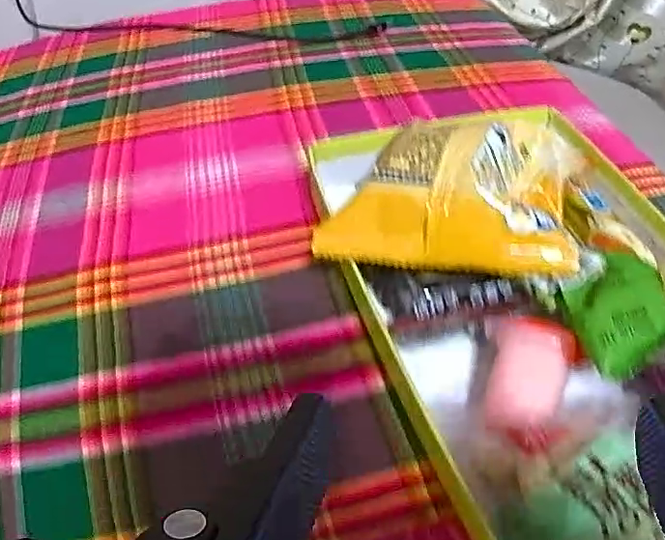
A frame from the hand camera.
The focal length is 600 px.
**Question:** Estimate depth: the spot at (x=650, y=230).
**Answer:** approximately 26.8 cm

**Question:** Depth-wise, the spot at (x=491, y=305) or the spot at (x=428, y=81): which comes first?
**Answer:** the spot at (x=491, y=305)

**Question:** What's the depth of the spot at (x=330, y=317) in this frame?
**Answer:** approximately 27.3 cm

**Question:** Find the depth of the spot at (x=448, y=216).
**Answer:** approximately 22.2 cm

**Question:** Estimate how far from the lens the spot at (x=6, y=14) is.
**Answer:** approximately 64.9 cm

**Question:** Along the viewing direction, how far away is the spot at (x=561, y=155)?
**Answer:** approximately 25.0 cm

